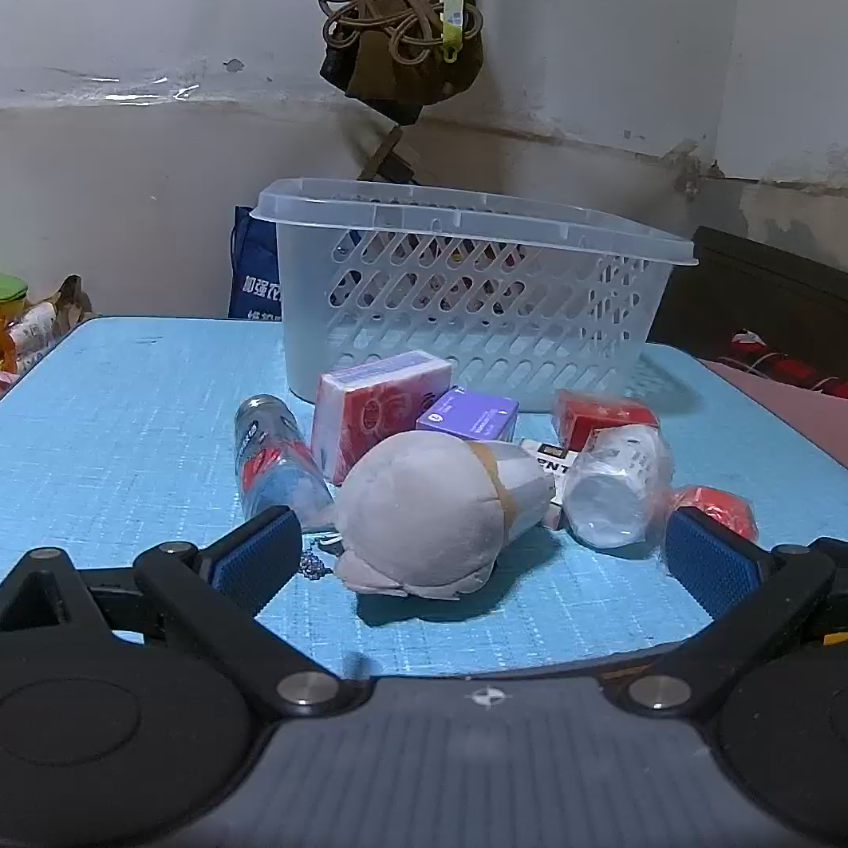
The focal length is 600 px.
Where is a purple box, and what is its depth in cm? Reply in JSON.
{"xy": [463, 414], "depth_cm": 29.5}
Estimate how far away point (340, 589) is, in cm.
22.1
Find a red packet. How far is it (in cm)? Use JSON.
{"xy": [582, 414], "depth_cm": 35.3}
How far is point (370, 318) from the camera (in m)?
0.346
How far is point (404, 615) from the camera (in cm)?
21.4
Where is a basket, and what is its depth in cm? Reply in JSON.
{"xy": [538, 298], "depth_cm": 36.3}
